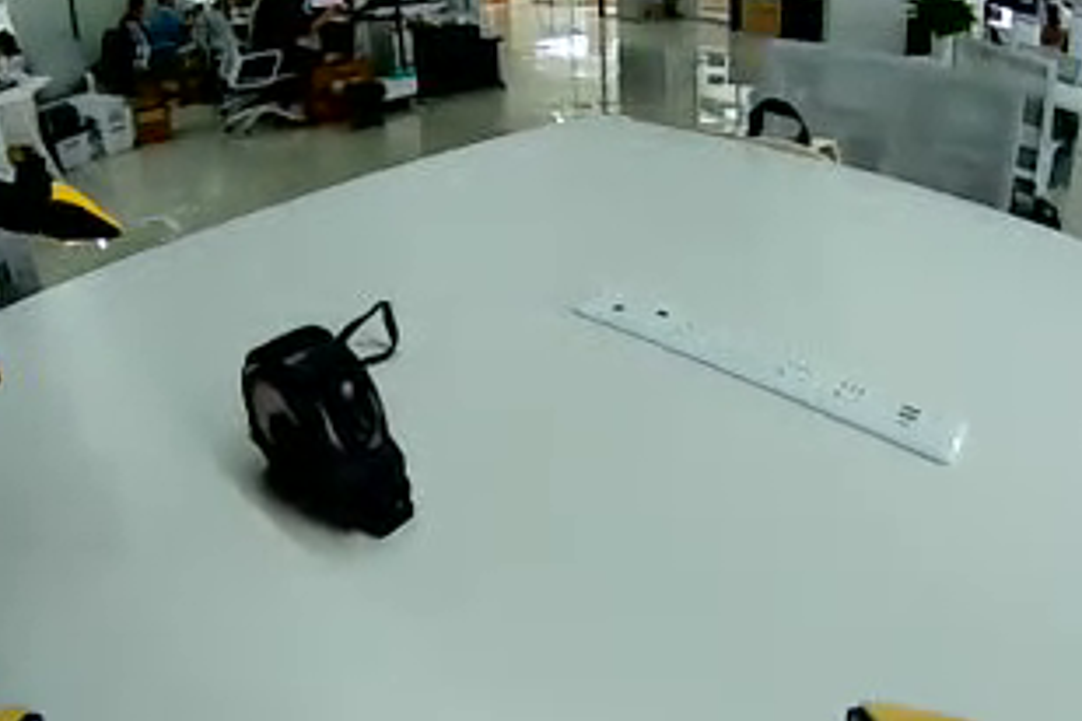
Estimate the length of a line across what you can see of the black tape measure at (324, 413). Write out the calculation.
Real size: about 10.1 cm
Edge pixels: (317, 325), (334, 524)
Size in the image = sqrt((334 - 317)^2 + (524 - 325)^2) = 200 px
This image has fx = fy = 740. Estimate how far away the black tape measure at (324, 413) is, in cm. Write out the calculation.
Depth = focal length * real size / size in the image = 740 * 10.1 / 200 = 37.4 cm
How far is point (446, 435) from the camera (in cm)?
43.0
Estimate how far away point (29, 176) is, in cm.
32.1
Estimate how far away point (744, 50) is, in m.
5.194
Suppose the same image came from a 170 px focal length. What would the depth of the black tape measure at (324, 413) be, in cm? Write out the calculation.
Depth = focal length * real size / size in the image = 170 * 10.1 / 200 = 8.6 cm
